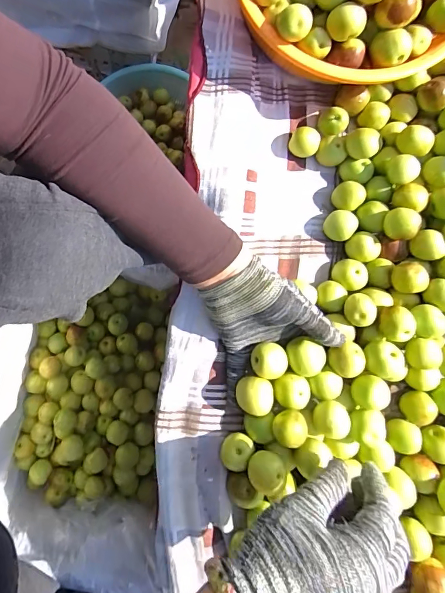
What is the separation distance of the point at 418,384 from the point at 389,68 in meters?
0.319

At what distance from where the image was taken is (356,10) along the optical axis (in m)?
0.343

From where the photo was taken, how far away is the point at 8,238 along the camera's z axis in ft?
0.825

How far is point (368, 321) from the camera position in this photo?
411 mm

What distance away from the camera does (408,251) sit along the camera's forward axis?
446 mm

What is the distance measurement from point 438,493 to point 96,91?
47.1cm

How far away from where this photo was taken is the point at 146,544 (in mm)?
568

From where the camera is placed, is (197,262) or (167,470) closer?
(197,262)

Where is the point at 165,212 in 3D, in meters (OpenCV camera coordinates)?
(-0.048, -0.072, 0.314)

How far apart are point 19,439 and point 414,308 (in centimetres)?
58.1

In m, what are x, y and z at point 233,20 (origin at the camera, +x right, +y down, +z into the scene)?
(0.014, -0.325, 0.416)

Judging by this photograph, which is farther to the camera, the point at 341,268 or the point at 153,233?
the point at 341,268

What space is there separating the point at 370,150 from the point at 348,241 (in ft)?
0.329

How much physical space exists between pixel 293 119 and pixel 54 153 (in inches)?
11.66

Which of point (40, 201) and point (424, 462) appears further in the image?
point (424, 462)

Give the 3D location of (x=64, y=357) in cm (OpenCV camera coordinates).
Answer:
(-25.6, 9.2, 62.0)

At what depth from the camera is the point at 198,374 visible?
427mm

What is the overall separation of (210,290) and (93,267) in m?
0.120

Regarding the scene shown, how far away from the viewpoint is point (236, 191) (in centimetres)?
40.7

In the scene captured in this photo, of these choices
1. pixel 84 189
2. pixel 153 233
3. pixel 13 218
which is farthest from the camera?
pixel 153 233

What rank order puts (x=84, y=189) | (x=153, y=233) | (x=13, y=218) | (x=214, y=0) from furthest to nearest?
(x=214, y=0)
(x=153, y=233)
(x=84, y=189)
(x=13, y=218)

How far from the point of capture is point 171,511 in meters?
0.421

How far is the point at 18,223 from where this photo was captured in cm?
25.6
